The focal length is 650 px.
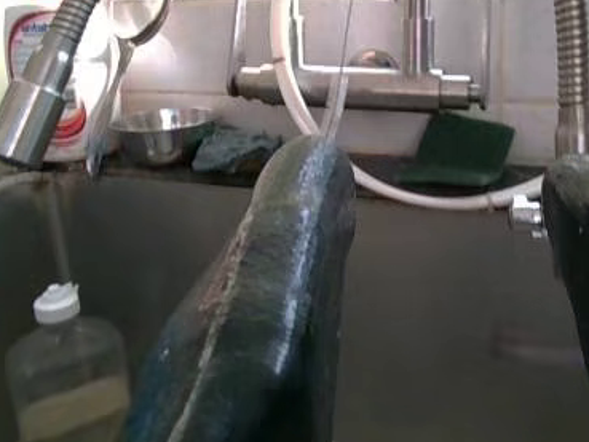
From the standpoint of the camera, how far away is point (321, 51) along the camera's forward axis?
46.3cm

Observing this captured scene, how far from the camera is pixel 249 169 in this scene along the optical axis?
1.550 feet

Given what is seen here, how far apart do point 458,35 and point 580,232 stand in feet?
1.15

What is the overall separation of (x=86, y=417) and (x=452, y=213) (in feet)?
0.94

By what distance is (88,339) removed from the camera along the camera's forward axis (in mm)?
464

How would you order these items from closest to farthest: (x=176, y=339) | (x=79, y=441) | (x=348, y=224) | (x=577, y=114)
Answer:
(x=176, y=339)
(x=348, y=224)
(x=577, y=114)
(x=79, y=441)

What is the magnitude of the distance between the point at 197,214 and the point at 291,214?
42.8 cm

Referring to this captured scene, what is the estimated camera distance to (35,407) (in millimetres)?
466

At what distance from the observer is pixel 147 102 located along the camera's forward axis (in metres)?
0.54

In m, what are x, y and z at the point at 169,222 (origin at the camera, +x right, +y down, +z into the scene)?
(-0.094, 0.000, 0.509)

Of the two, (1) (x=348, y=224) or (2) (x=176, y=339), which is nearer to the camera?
(2) (x=176, y=339)

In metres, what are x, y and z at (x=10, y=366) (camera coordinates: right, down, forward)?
(-0.189, 0.096, 0.463)

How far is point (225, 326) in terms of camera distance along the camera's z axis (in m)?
0.06

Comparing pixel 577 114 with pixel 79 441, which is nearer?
pixel 577 114

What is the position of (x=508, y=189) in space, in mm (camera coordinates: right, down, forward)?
(135, -20, 392)

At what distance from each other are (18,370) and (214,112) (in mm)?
228

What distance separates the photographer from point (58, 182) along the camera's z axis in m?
0.54

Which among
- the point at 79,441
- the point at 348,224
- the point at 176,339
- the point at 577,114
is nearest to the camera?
the point at 176,339

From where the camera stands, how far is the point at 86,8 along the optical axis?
0.27m

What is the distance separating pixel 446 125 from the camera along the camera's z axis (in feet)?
1.43

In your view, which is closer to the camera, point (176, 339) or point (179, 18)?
point (176, 339)

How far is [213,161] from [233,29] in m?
0.11

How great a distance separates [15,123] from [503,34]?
0.955ft
